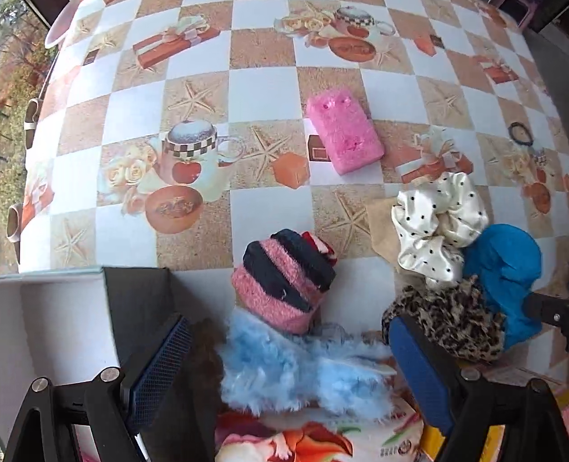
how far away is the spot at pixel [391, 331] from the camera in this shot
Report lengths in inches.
Depth: 4.1 in.
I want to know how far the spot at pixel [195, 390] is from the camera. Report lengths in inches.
I'd say 7.9 in.
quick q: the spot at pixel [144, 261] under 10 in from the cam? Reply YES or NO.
YES
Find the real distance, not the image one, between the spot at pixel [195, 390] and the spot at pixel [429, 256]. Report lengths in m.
Close to 0.213 m.
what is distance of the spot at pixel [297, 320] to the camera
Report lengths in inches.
About 6.9 in from the camera.
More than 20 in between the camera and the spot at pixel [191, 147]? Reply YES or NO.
NO
